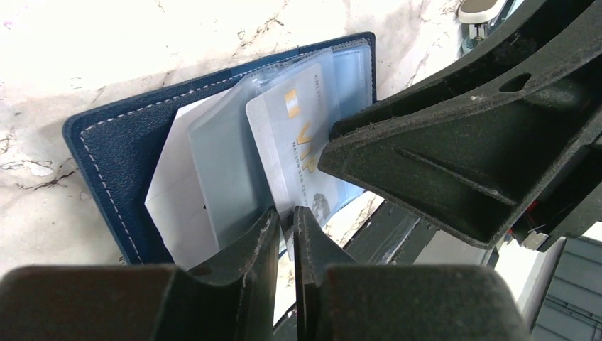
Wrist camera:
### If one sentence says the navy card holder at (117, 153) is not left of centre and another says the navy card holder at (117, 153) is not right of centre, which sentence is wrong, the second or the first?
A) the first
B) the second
A

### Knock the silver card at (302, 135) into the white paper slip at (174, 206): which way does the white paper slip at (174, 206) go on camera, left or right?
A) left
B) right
A

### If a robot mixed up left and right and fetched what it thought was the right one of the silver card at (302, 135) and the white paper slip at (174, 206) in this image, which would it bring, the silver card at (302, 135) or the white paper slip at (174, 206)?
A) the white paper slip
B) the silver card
A

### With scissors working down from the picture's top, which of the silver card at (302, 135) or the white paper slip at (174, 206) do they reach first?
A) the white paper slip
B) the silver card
B

